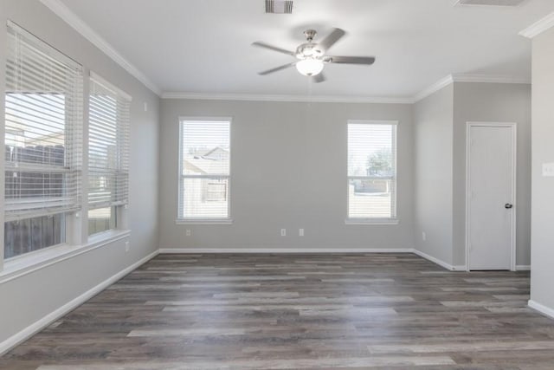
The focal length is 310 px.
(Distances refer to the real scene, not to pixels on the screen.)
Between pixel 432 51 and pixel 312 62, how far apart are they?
159 cm

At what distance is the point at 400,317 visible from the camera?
282 cm

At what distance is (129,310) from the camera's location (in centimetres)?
295

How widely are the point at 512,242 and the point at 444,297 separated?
189 cm

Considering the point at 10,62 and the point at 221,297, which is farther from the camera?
the point at 221,297

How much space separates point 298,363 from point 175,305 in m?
1.50

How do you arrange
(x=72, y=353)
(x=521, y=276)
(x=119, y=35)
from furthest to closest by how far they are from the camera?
1. (x=521, y=276)
2. (x=119, y=35)
3. (x=72, y=353)

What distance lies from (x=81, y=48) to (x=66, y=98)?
22.5 inches

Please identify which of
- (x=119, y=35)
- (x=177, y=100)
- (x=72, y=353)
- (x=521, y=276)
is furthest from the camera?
(x=177, y=100)

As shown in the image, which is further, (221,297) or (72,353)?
(221,297)

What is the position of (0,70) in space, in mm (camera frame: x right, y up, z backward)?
(-1883, 778, -2133)

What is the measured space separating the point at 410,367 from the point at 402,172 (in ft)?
12.9

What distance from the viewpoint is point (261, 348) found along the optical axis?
2.29 metres

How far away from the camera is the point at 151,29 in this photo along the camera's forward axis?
3094mm

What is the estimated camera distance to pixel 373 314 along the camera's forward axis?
289 centimetres

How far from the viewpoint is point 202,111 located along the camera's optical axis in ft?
17.5

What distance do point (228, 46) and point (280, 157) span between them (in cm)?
231

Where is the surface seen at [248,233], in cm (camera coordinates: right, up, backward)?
(-49, -84, -540)

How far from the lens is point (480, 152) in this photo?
4.36 meters

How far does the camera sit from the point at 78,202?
3080 mm

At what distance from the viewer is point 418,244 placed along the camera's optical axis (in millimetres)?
5348

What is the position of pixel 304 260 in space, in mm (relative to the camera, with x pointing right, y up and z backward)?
(428, -1181, -4914)

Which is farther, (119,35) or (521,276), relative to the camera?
(521,276)
